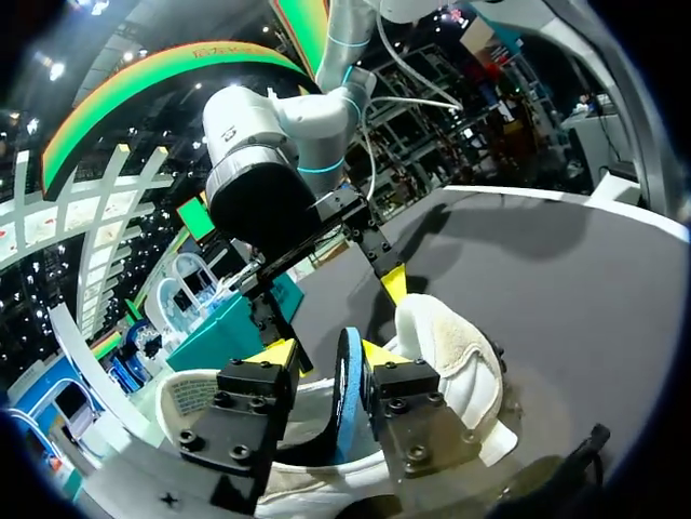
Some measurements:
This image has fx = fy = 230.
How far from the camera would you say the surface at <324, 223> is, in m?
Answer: 0.18 m
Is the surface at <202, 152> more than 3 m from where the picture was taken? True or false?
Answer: true
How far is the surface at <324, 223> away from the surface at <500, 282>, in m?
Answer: 0.21 m
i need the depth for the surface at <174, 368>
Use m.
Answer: 0.44 m
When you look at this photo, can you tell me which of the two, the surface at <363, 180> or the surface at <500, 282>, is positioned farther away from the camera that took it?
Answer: the surface at <363, 180>
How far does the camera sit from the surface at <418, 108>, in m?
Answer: 1.83 m
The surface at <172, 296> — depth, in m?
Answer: 5.20 m
